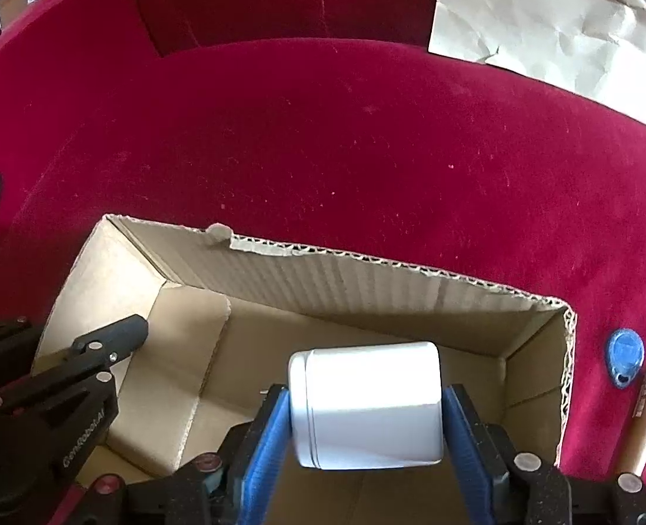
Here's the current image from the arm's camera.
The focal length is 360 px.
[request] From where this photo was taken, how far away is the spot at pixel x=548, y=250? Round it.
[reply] 18 centimetres
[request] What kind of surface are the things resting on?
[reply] Red velvety upholstery
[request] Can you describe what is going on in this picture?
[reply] A robot gripper with blue pads holds a white plastic container over an open cardboard box. The box sits on red velvety fabric, with a small blue fob and part of a brown object at the right edge. A crumpled pale sheet lies in the top right corner.
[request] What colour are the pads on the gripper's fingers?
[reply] Blue
